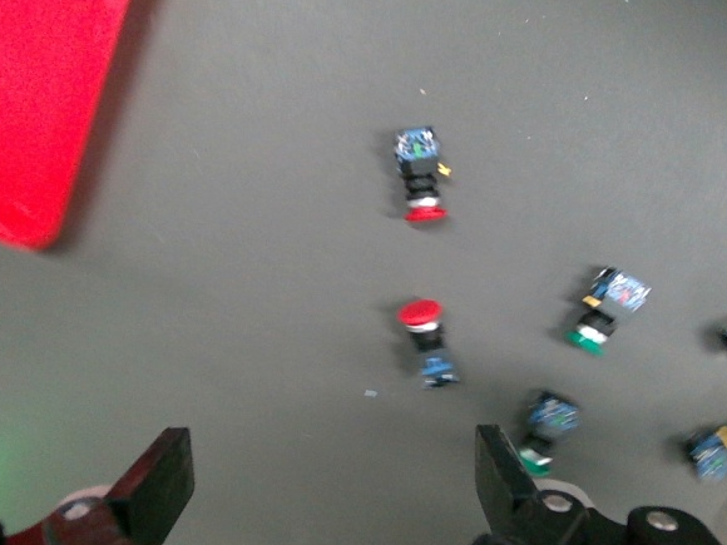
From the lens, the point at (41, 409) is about 50.0 centimeters away.
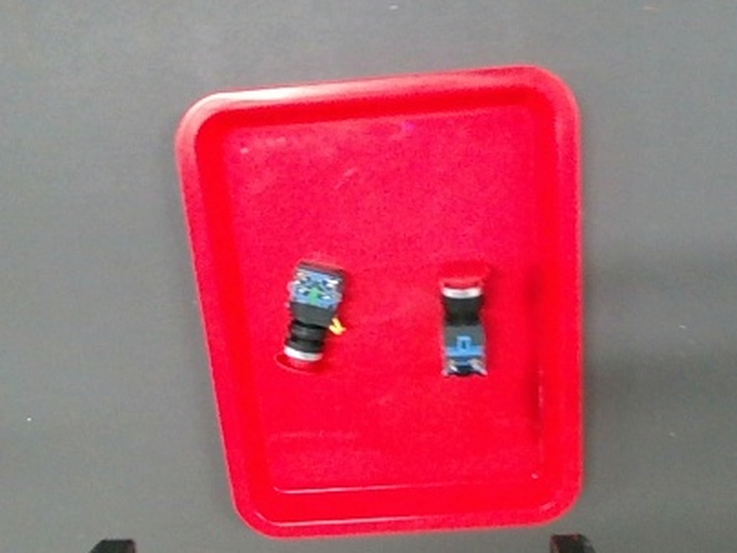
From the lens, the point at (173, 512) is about 57.4 centimeters away.
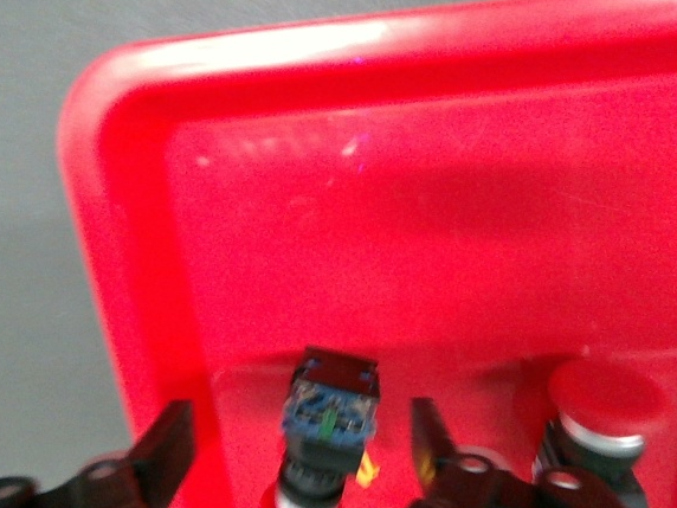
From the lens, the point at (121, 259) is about 16.9 centimeters away.
